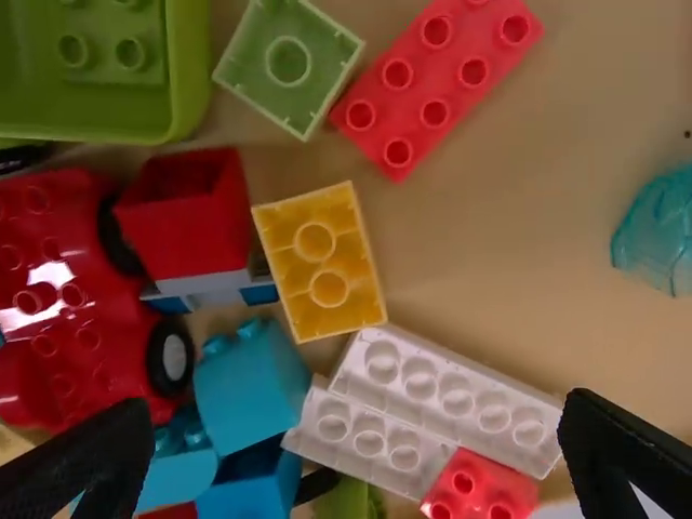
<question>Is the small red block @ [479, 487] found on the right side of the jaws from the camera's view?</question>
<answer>Yes.</answer>
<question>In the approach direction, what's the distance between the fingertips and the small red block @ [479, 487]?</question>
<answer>0.036 metres ahead.</answer>
